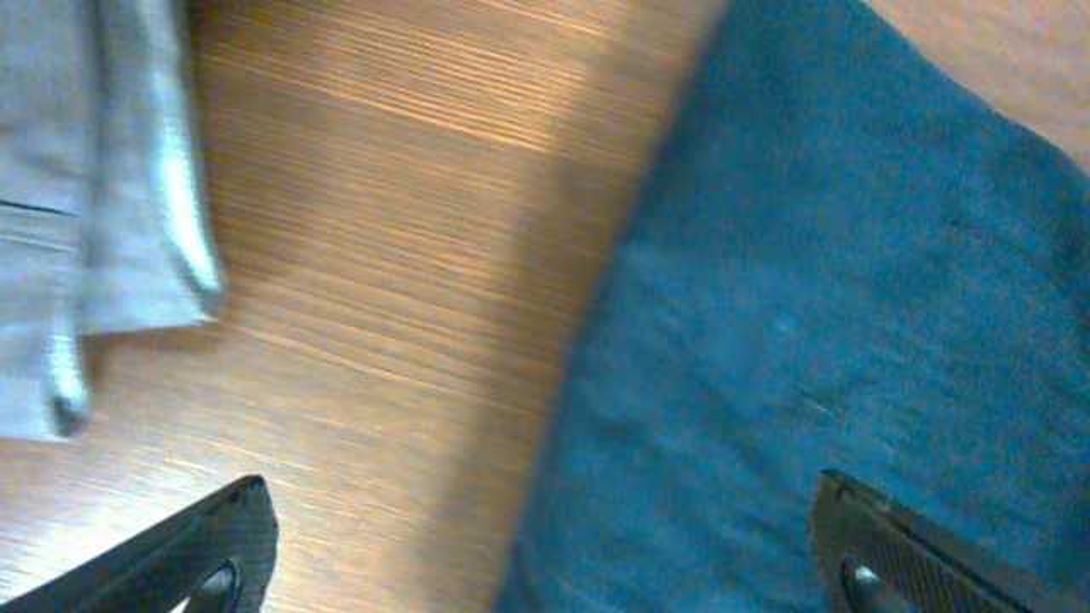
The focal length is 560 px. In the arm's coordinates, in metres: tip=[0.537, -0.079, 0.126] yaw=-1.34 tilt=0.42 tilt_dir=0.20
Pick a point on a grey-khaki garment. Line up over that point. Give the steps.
Grey-khaki garment: pixel (108, 252)
Going straight down, the gripper lands at: (539, 378)
Error right in the image ≈ -0.146 m
Error up in the image ≈ 0.047 m
Image right, in the arm's axes = (cos(yaw), sin(yaw)) = (cos(-1.34), sin(-1.34)) = (0.229, -0.973)
Image up, in the arm's axes = (-sin(yaw), cos(yaw)) = (0.973, 0.229)
Move = error right × image right + error up × image up = -0.146 × (0.229, -0.973) + 0.047 × (0.973, 0.229) = (0.012, 0.153) m
New position = tip + move = (0.537, -0.079) + (0.012, 0.153) = (0.549, 0.074) m
Distance to move = √(0.012² + 0.153²) = 0.153 m
Lined up already (within 0.02 m)? 0.153 ≥ 0.02, so no
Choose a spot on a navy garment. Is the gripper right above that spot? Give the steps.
Navy garment: pixel (838, 322)
Going straight down, the gripper lands at: (539, 378)
Error right in the image ≈ 0.118 m
Error up in the image ≈ 0.025 m
Image right, in the arm's axes = (cos(yaw), sin(yaw)) = (cos(-1.34), sin(-1.34)) = (0.229, -0.973)
Image up, in the arm's axes = (-sin(yaw), cos(yaw)) = (0.973, 0.229)
Move = error right × image right + error up × image up = 0.118 × (0.229, -0.973) + 0.025 × (0.973, 0.229) = (0.051, -0.109) m
New position = tip + move = (0.537, -0.079) + (0.051, -0.109) = (0.588, -0.188) m
Distance to move = √(0.051² + (-0.109)²) = 0.120 m
Lined up (within 0.02 m)? 0.120 ≥ 0.02, so no
